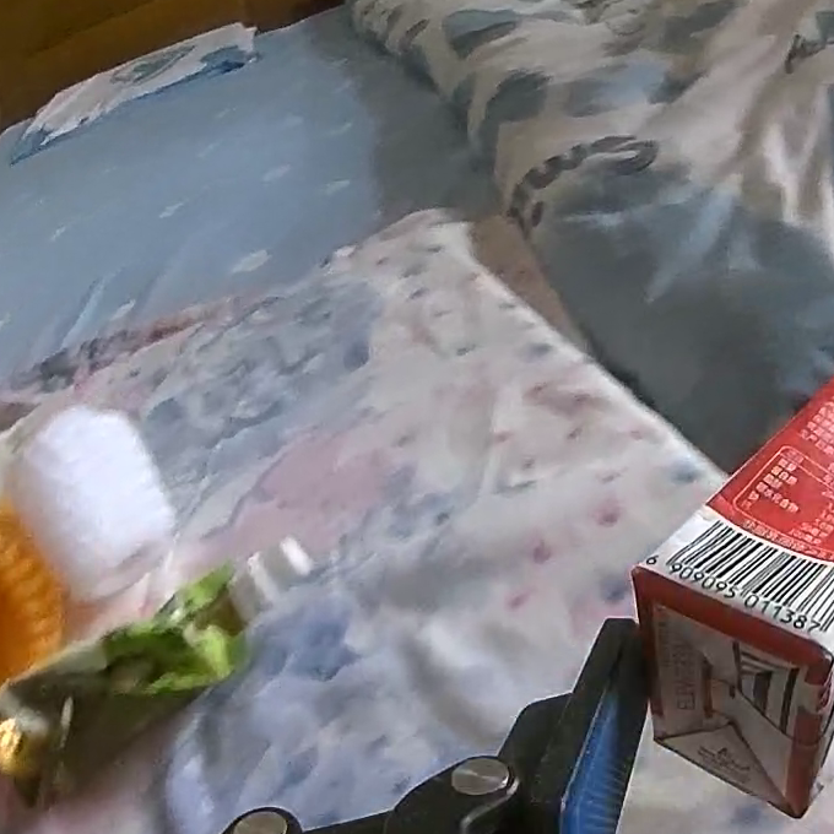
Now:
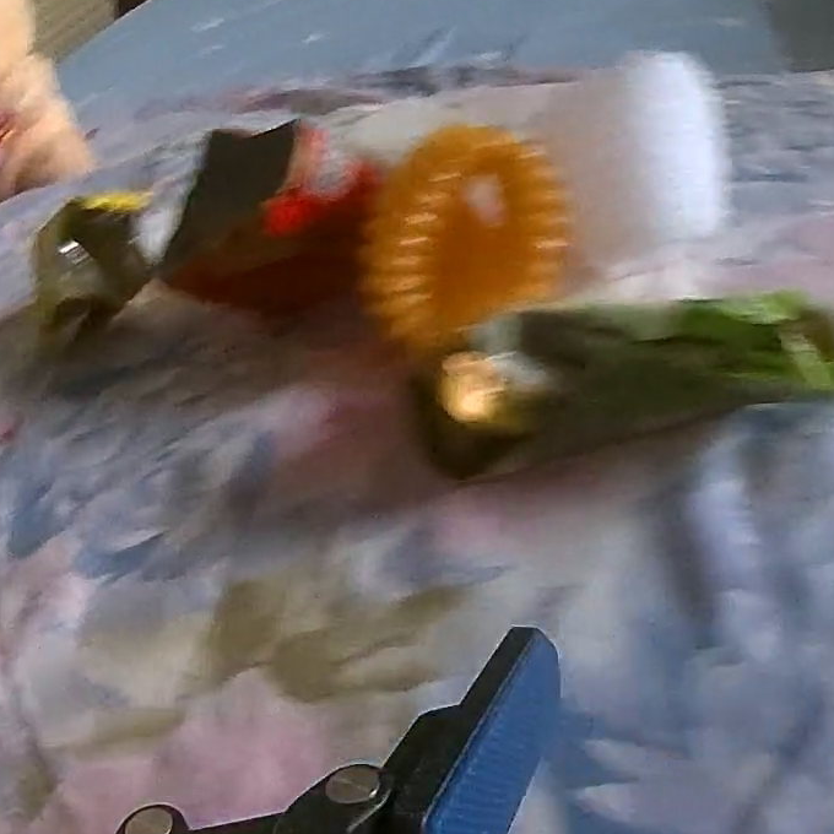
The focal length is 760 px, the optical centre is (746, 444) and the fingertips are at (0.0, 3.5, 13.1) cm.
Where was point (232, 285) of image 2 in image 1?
out of view
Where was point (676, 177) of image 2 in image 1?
[99, 513]
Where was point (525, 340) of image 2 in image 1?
[23, 700]
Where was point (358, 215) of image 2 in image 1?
out of view
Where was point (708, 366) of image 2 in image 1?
[139, 679]
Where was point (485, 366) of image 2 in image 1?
[5, 729]
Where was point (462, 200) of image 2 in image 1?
out of view
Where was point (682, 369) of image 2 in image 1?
[119, 691]
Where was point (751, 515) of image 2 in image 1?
[208, 787]
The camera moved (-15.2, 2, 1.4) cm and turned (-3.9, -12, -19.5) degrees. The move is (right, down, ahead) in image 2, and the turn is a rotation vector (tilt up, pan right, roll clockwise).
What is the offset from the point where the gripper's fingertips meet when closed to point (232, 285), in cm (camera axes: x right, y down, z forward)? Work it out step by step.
Same point in image 1: out of view, so can't triangulate
Estimated depth ≈ 19.2 cm
Right of the camera ≈ -15.9 cm
Down from the camera ≈ -4.9 cm
From the fingertips = (right, down, depth) − fingertips = (-15.9, -4.9, 19.2) − (0.0, 3.5, 13.1) = (-15.9, -8.4, 6.1) cm
Would closing now pinch that exact spot? no
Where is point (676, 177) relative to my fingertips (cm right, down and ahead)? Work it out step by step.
Same point in image 1: (99, 513)
Lens distortion: too large to triangulate
Estimated depth ≈ 20.6 cm
Right of the camera ≈ -2.0 cm
Down from the camera ≈ -7.6 cm
From the fingertips = (right, down, depth) − fingertips = (-2.0, -7.6, 20.6) − (0.0, 3.5, 13.1) = (-2.0, -11.1, 7.5) cm
Would closing now pinch that exact spot? no
